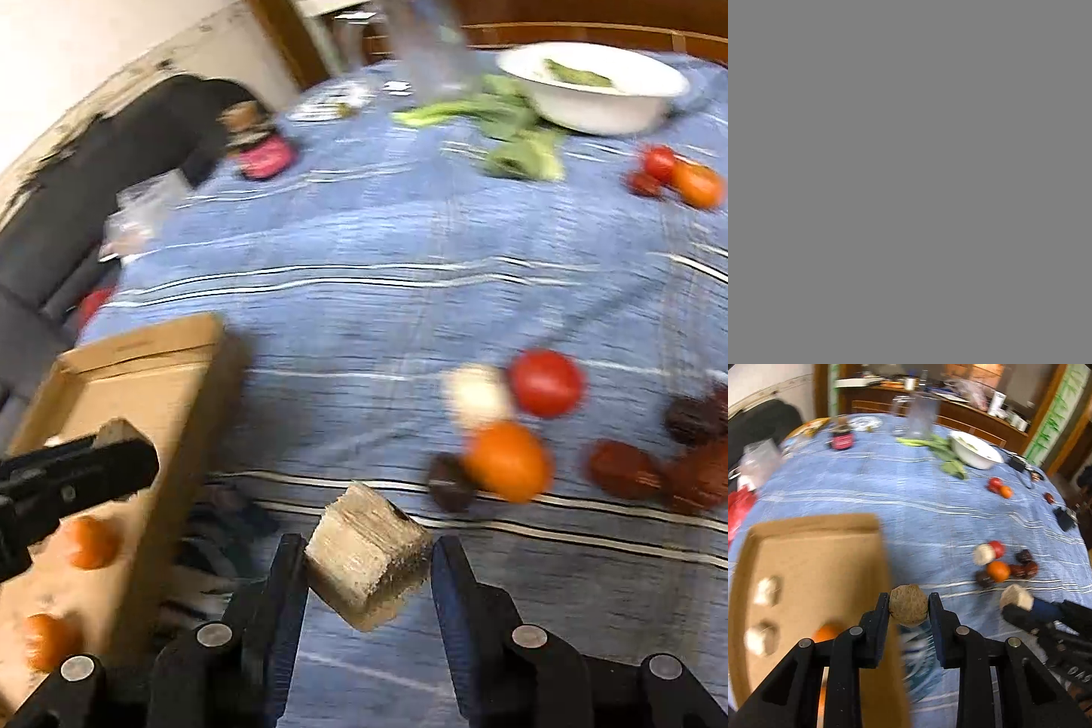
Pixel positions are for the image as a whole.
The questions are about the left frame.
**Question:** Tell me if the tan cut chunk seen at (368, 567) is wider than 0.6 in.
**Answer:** Yes

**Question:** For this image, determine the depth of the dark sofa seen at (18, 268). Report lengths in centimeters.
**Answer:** Approx. 85.8 cm

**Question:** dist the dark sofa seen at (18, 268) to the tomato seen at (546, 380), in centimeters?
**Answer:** Approx. 120.7 cm

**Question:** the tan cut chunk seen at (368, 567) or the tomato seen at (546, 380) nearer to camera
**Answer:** The tan cut chunk

